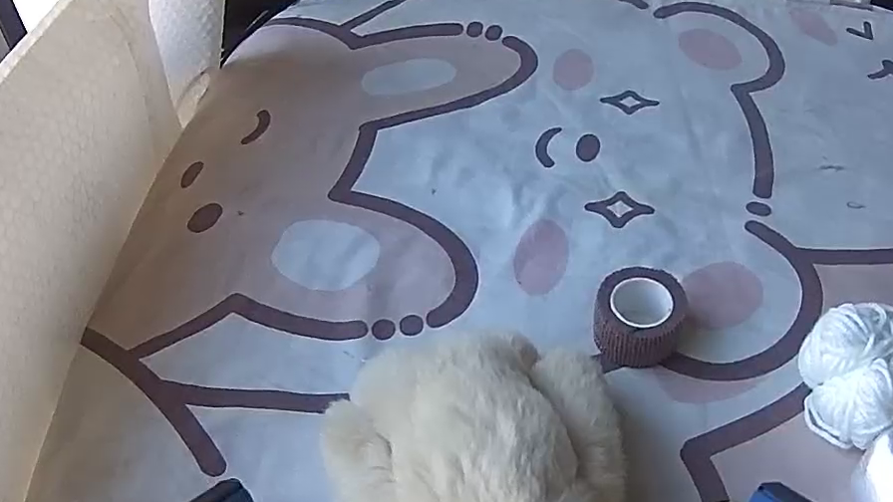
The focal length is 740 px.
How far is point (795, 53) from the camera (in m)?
0.510
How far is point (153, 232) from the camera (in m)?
0.439
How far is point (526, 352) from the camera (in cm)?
31.8
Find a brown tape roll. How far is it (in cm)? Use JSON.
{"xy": [638, 320], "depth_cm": 35.3}
